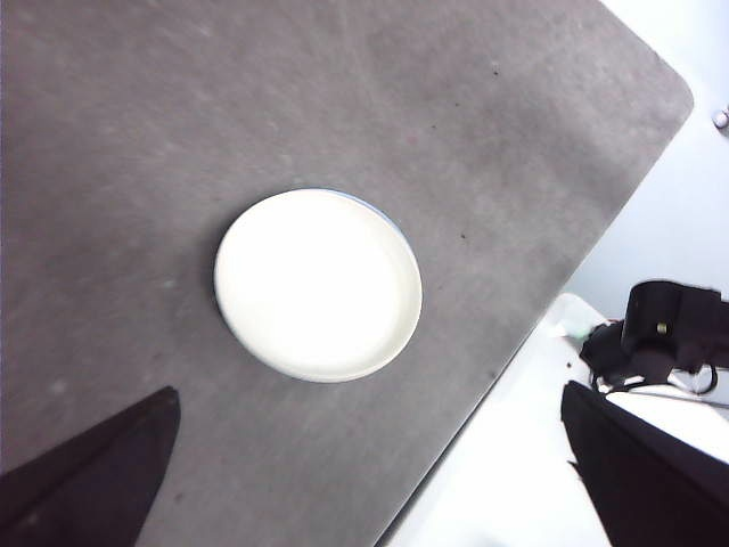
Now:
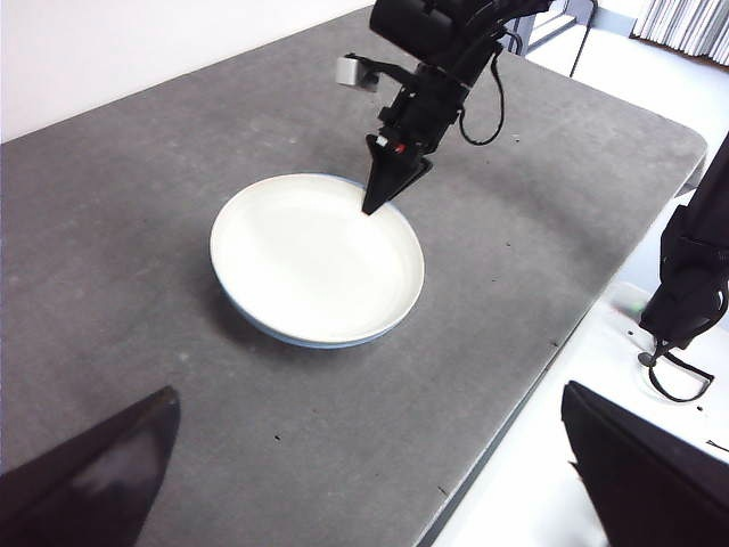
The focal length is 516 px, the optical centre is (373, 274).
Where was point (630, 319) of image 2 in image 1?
[572, 348]
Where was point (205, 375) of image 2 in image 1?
[87, 418]
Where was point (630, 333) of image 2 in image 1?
[569, 365]
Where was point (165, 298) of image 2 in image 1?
[29, 298]
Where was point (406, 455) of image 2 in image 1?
[322, 517]
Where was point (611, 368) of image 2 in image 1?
[541, 407]
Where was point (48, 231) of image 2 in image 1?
out of view
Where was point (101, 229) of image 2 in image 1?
out of view
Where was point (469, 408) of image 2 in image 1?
[394, 458]
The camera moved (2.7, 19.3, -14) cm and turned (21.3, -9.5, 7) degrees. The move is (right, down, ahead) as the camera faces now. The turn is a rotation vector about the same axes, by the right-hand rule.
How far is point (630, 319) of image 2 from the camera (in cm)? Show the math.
Match in image 1: (572, 348)
Lens distortion: small
Corrected for the turn = (572, 348) rotated by (-21.3, 9.5, -7) degrees = (738, 545)
Parallax in y = 545 - 319 = 226 px
Pixels from centre = 545 - 274 = 271 px
Depth = (focal length * move down - pixels from centre * move ahead) / parallax = (516 * 19.3 - 271 * (-14)) / 226 = (9958.8 - (-3794)) / 226 = 13752.8 / 226 = 60.9 cm
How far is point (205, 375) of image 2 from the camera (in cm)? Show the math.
Match in image 1: (87, 418)
Lens distortion: small
Corrected for the turn = (87, 418) rotated by (-21.3, 9.5, -7) degrees = (179, 674)
Parallax in y = 674 - 375 = 299 px
Pixels from centre = 674 - 274 = 400 px
Depth = (focal length * move down - pixels from centre * move ahead) / parallax = (516 * 19.3 - 400 * (-14)) / 299 = (9958.8 - (-5600)) / 299 = 15558.8 / 299 = 52.0 cm
